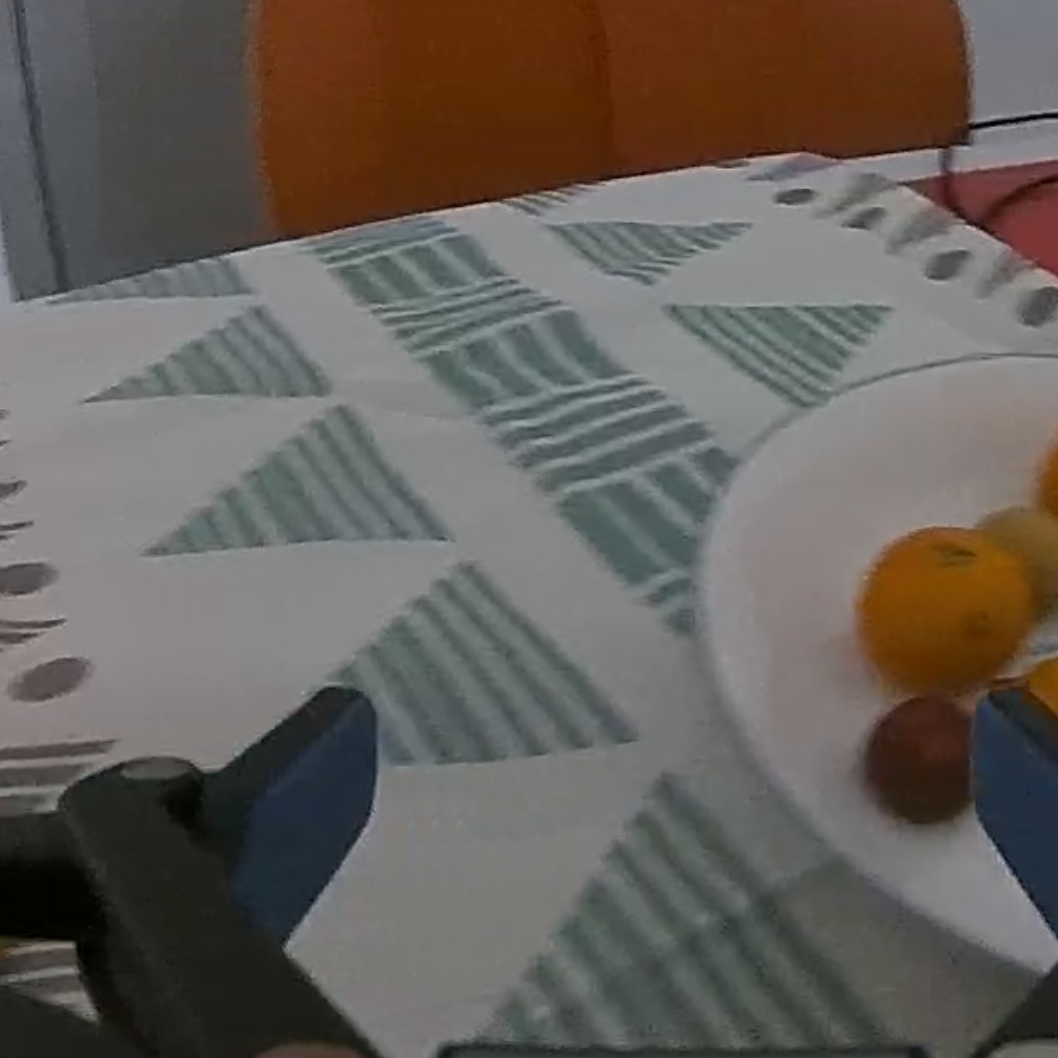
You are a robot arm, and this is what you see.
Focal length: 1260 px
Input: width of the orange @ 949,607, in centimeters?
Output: 3.6 centimeters.
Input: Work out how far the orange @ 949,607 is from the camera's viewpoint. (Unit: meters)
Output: 0.258 meters.
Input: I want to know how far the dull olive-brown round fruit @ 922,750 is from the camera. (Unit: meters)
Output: 0.236 meters.
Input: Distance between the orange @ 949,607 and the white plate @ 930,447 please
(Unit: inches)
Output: 2.7 inches.
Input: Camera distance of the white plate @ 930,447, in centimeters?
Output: 31.9 centimeters.
